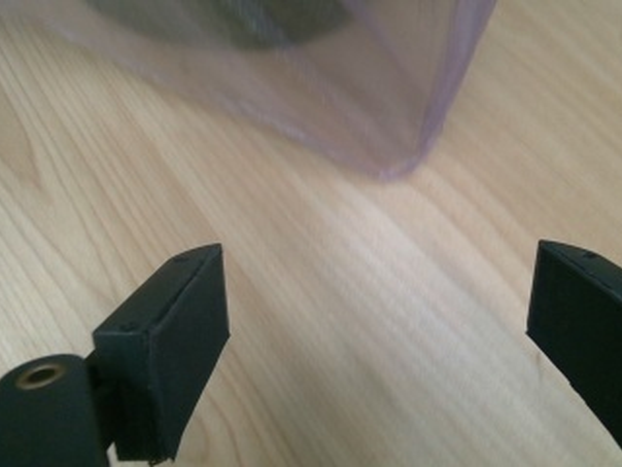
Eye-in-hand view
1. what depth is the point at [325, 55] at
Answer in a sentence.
From where the picture was taken, the point at [325, 55] is about 19.0 cm away.
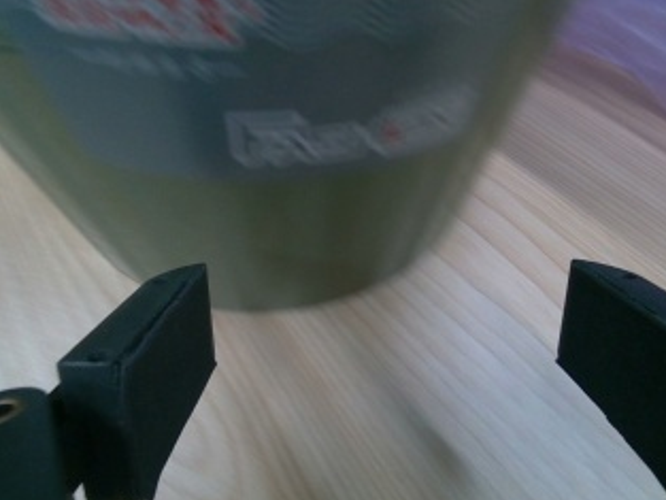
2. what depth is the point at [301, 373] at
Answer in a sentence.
From where the picture was taken, the point at [301, 373] is about 13.9 cm away.
